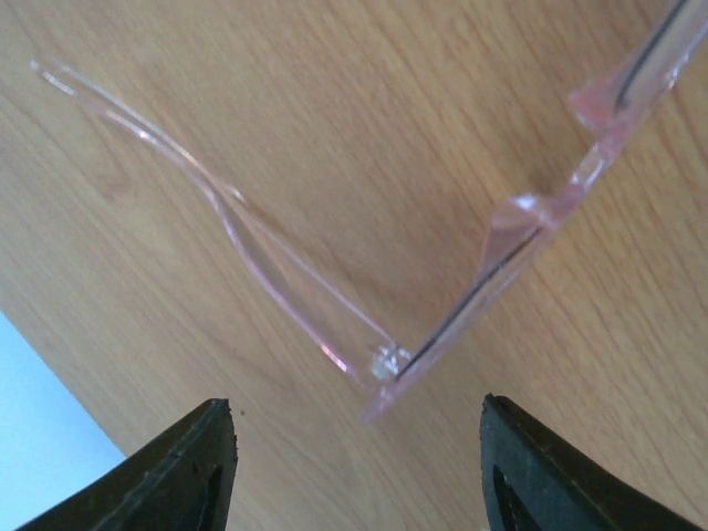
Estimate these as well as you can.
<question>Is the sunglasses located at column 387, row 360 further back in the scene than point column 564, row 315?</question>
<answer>yes</answer>
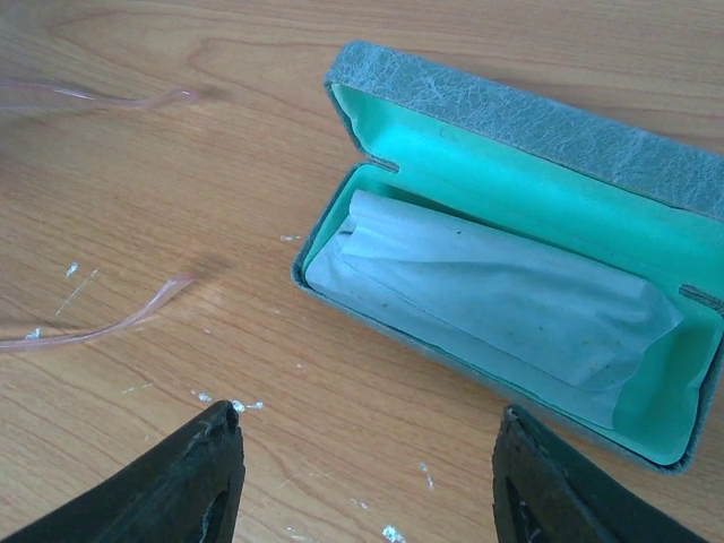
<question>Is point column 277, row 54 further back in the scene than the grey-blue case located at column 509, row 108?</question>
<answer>yes</answer>
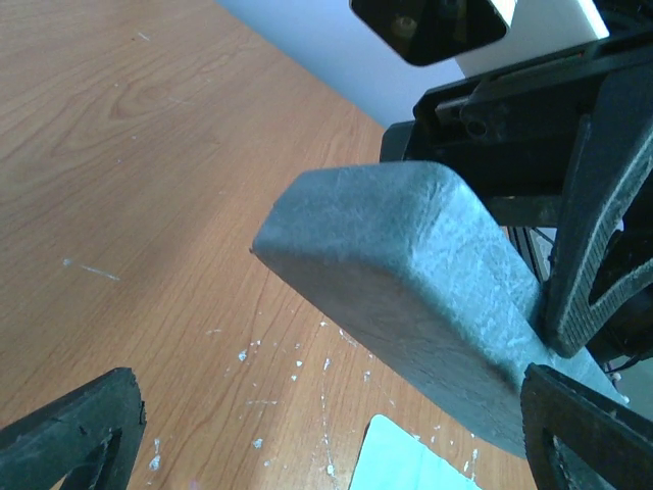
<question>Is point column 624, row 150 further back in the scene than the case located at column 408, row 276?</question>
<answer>yes</answer>
